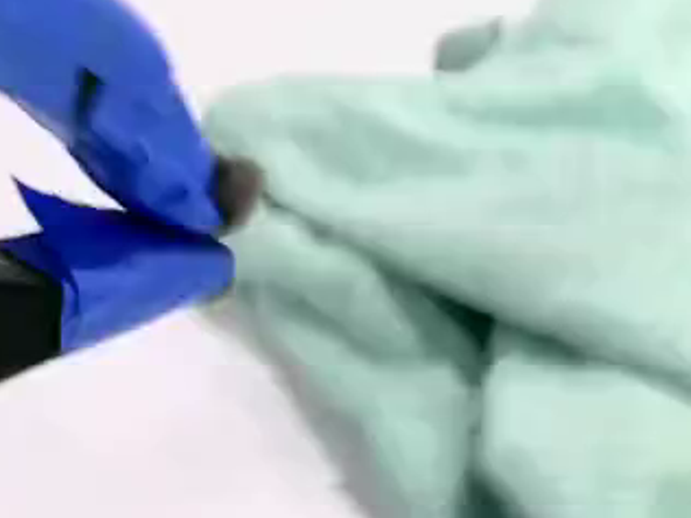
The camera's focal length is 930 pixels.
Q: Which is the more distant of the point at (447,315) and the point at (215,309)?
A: point at (215,309)
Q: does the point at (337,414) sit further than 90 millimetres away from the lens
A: Yep.
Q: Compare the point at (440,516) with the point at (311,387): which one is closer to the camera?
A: point at (440,516)
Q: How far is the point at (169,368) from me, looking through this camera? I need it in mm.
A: 194
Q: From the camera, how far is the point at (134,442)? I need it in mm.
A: 176
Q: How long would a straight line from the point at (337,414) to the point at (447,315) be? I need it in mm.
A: 31
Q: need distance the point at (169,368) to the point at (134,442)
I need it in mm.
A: 22
